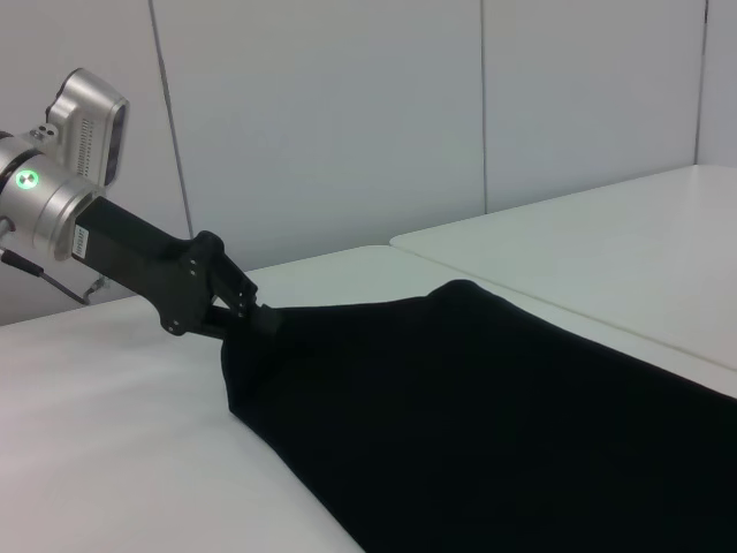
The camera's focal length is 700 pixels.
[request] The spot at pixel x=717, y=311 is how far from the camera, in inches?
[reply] about 22.0 inches
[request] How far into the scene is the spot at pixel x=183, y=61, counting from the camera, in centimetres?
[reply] about 75.9 centimetres
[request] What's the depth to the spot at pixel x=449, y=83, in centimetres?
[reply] about 90.1 centimetres
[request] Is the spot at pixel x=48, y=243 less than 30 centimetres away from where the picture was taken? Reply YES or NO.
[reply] NO
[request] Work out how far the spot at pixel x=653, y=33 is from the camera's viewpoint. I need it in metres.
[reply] about 1.015 metres
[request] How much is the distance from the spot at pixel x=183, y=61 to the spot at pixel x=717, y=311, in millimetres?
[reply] about 580 millimetres
